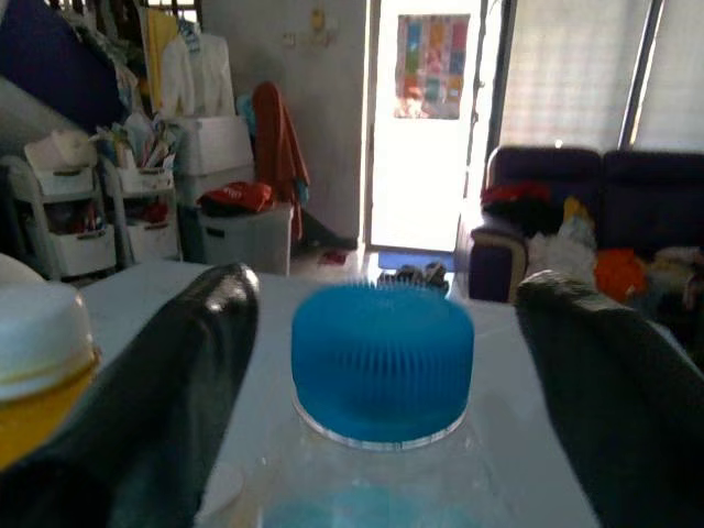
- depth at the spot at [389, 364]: 7 cm
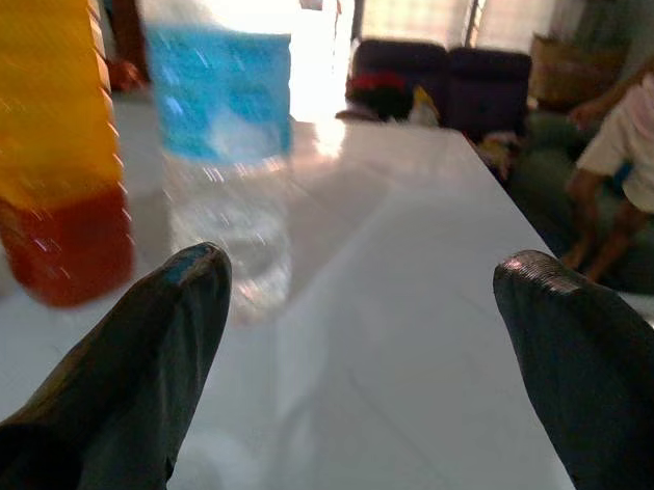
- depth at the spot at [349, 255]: 31 cm
